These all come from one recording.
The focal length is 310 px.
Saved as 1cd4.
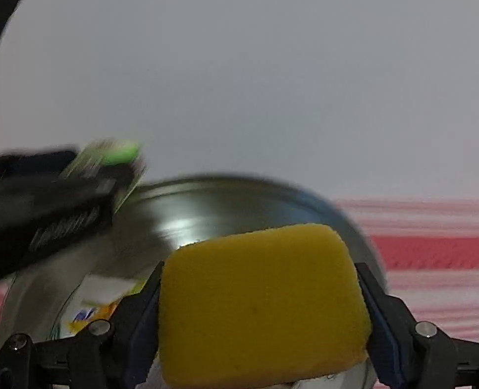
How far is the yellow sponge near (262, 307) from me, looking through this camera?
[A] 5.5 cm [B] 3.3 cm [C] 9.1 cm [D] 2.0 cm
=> [C]
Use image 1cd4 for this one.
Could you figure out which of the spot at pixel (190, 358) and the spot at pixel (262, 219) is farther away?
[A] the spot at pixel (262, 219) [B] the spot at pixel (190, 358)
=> [A]
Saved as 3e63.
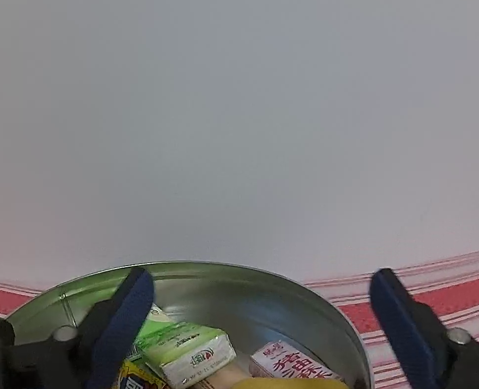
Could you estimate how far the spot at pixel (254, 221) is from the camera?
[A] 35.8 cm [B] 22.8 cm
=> [A]
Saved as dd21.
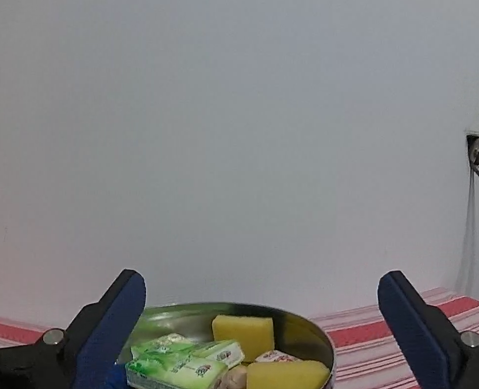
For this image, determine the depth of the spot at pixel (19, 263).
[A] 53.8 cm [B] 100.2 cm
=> [A]
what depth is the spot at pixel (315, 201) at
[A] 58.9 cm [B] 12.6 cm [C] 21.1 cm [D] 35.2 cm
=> [A]
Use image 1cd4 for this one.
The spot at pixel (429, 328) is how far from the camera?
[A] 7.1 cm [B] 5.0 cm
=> [A]
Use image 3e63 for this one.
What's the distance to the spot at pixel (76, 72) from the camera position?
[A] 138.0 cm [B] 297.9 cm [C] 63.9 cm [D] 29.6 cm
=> [D]
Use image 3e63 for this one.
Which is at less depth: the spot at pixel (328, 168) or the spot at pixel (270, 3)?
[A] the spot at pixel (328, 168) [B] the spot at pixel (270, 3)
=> [B]
